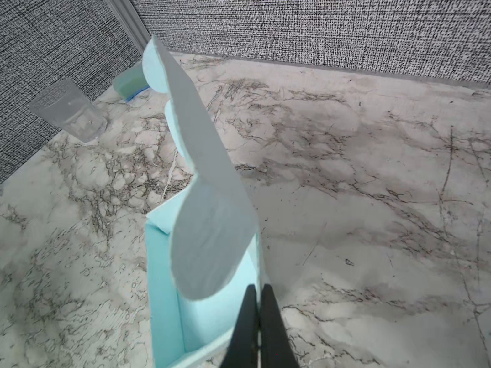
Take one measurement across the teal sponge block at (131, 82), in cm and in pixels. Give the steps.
Real size ≈ 5.6 cm
Edge pixels: (124, 71), (139, 92)
Size in the image = √((139 − 124)² + (92 − 71)²) = 26 px
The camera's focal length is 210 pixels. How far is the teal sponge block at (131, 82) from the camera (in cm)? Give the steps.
Distance from the camera = focal length × real size / size in the image = 210 × 5.6 / 26 = 45.2 cm
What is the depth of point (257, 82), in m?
0.407
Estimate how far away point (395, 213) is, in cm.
22.8
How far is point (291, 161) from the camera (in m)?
0.296
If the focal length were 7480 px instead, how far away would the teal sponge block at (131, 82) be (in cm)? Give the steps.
Distance from the camera = focal length × real size / size in the image = 7480 × 5.6 / 26 = 1611.1 cm
